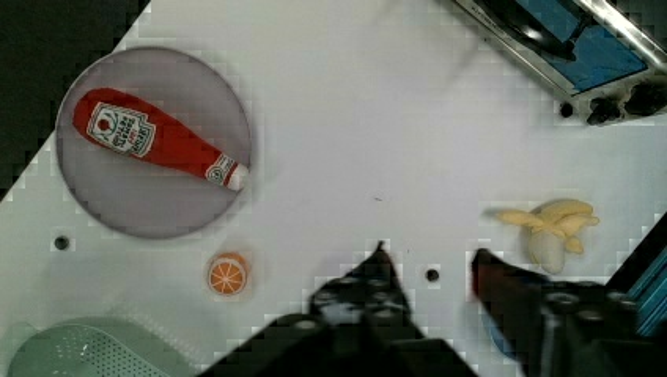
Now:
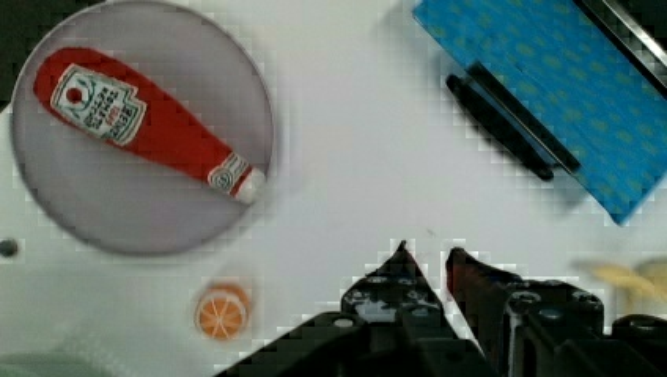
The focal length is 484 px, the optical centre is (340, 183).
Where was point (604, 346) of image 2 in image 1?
on the gripper
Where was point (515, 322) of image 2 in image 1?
on the gripper
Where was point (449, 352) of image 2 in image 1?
on the gripper
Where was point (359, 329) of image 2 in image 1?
on the gripper
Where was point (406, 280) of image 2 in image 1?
on the gripper
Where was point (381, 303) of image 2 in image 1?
on the gripper
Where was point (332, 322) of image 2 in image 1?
on the gripper
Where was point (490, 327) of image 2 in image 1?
on the gripper
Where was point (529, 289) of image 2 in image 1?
on the gripper
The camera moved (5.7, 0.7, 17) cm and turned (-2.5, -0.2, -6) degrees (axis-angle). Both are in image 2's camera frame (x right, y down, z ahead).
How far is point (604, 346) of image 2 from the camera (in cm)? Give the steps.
Match in image 1: it moves with the camera, so can't triangulate
Depth by eye ≈ 8.7 cm
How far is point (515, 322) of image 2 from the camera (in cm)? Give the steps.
Match in image 1: it moves with the camera, so can't triangulate
Depth by eye ≈ 10.7 cm
